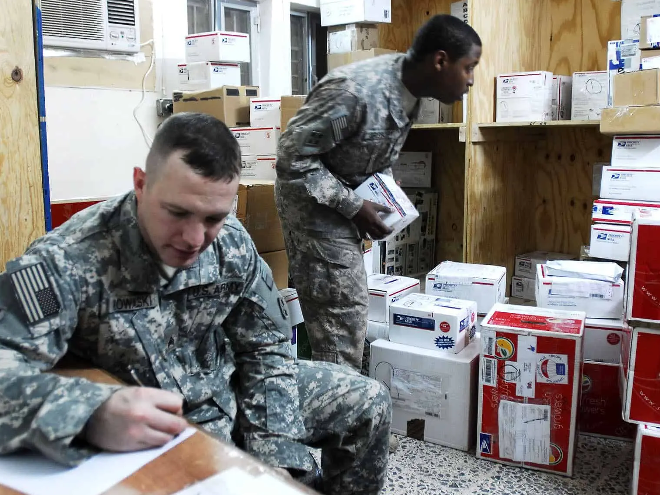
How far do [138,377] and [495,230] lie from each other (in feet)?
9.04

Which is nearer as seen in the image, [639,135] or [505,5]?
[639,135]

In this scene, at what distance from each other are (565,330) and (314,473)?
1.07 meters

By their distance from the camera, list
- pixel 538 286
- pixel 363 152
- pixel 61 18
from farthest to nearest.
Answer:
pixel 61 18 → pixel 538 286 → pixel 363 152

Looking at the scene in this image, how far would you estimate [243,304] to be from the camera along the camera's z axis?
3.85 ft

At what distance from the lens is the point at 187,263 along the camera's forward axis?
39.6 inches

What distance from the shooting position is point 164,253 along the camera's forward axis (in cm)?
99

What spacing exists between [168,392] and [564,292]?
6.02 feet

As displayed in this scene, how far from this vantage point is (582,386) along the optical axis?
2.17 m

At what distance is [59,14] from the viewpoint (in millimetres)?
3088

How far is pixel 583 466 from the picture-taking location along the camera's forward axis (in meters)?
1.97

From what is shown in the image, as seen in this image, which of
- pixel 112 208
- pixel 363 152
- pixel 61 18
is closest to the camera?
pixel 112 208

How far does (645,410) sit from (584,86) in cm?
196

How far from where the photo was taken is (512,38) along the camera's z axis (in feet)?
11.2

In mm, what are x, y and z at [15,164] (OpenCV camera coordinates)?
(-1024, -269, 1970)

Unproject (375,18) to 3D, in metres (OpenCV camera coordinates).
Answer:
(0.28, -1.41, 3.75)

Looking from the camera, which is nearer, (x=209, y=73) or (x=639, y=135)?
(x=639, y=135)

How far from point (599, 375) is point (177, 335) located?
164cm

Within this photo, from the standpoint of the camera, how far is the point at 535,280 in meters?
3.53

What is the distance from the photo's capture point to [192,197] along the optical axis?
37.2 inches

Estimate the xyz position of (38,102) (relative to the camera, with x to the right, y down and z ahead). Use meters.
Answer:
(-0.96, -0.48, 2.00)

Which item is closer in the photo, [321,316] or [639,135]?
[321,316]

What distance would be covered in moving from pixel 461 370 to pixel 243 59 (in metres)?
2.22
